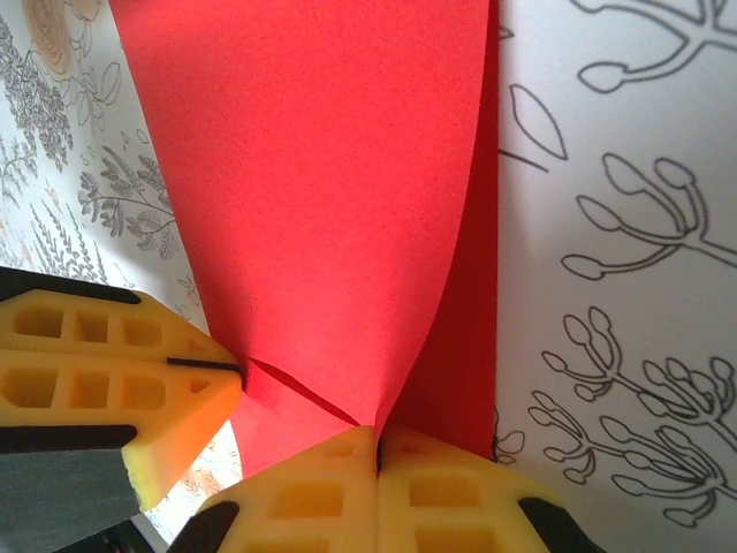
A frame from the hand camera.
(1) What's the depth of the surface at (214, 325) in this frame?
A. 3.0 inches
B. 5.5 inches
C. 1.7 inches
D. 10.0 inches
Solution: B
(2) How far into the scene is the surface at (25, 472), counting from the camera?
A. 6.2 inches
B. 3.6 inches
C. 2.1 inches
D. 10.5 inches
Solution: B
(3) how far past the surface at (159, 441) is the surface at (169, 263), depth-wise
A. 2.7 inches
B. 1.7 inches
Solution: B
